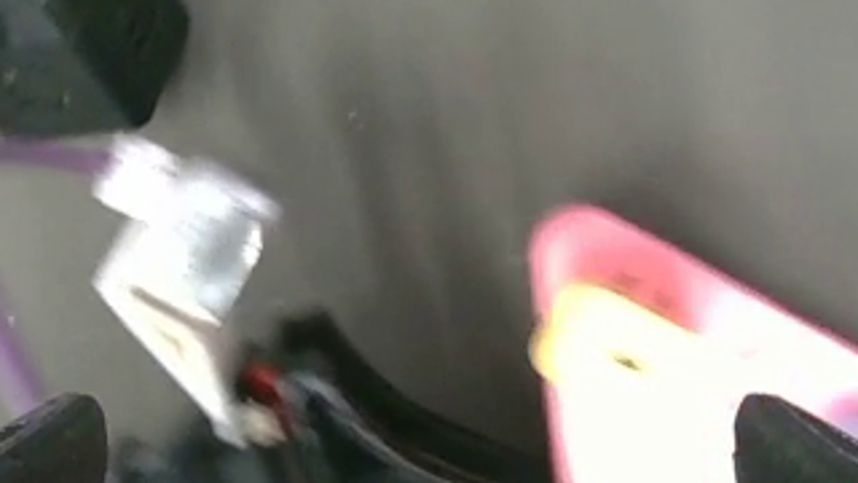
lateral gap to the pink socket at [639, 438] (meters; use signs: + is right) ... 0.058
the pink socket at [639, 438] camera distance (meters) ... 0.295
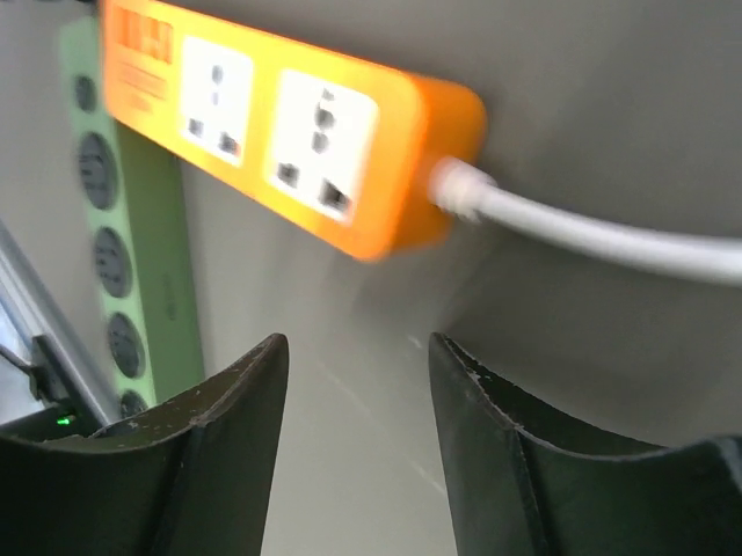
lateral gap to the orange power strip at [333, 138] (meters; positive means right) ... -0.006
the orange power strip at [333, 138] camera distance (meters) ... 0.121
